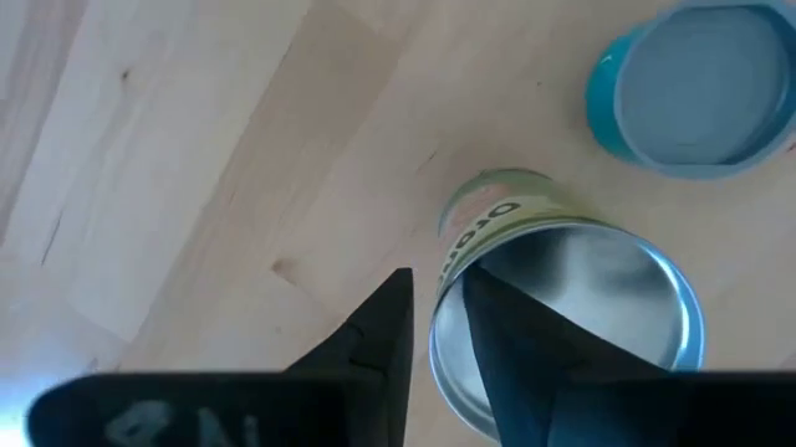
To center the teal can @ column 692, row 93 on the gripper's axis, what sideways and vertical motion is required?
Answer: 96 millimeters to the right / 49 millimeters up
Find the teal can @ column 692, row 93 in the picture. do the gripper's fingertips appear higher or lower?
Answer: Lower
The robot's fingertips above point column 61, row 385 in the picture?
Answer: Yes
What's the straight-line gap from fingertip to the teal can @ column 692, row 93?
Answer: Approx. 122 millimeters
